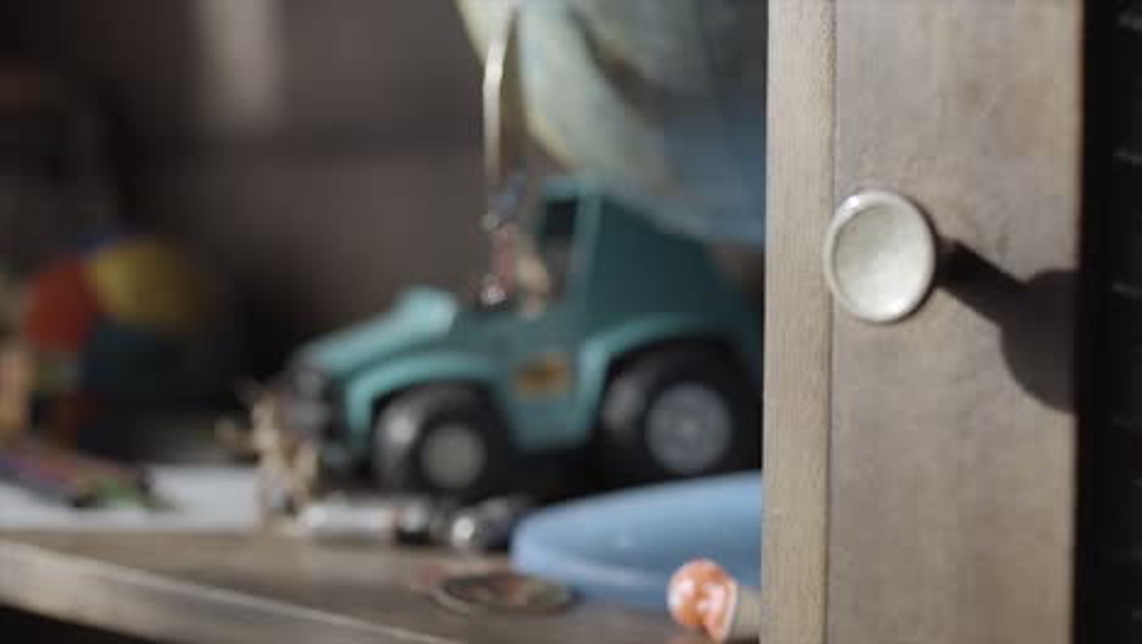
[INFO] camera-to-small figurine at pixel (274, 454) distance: 81.0 centimetres
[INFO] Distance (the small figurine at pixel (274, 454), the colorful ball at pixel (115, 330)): 22.2 centimetres
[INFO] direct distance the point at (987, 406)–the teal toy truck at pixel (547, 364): 33.1 centimetres
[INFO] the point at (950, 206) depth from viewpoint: 54.2 centimetres
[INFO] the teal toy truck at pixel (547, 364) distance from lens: 85.7 centimetres
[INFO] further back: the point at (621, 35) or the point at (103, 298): The point at (103, 298)
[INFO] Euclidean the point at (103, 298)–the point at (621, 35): 40.9 centimetres
